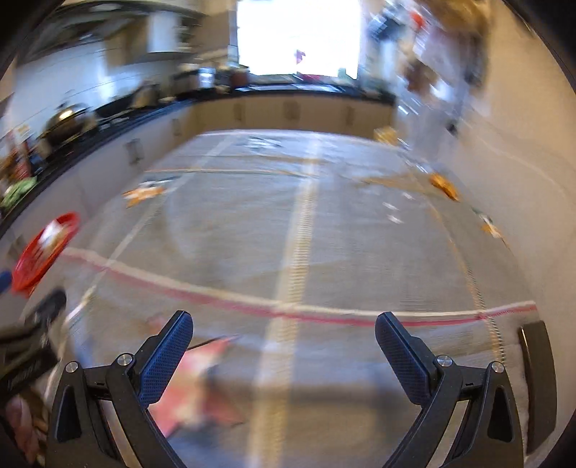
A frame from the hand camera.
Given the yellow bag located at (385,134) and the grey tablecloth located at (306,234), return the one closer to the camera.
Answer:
the grey tablecloth
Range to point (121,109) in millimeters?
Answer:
869 mm
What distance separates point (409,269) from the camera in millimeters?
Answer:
200 mm
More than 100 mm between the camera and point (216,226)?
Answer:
yes
